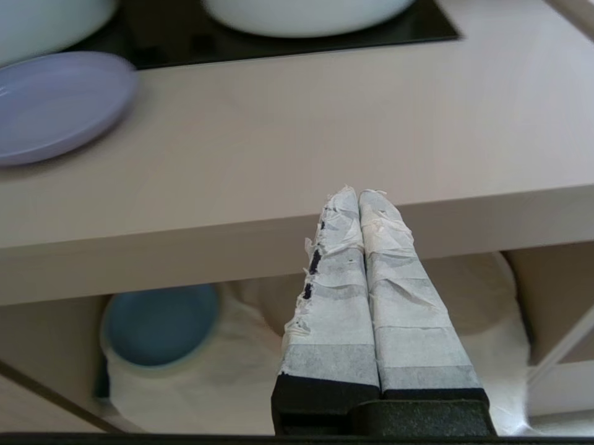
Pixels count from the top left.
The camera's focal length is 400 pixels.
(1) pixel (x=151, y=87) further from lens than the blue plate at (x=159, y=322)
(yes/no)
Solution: no
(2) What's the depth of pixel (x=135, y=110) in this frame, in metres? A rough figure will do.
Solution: Depth: 0.45 metres.
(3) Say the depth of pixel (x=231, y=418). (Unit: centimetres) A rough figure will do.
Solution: Around 71 centimetres.
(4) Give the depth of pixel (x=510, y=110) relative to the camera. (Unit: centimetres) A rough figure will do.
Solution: The depth is 40 centimetres.
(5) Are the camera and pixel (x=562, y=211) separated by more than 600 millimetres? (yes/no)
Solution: no
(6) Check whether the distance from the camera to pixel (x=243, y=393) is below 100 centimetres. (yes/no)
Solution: yes
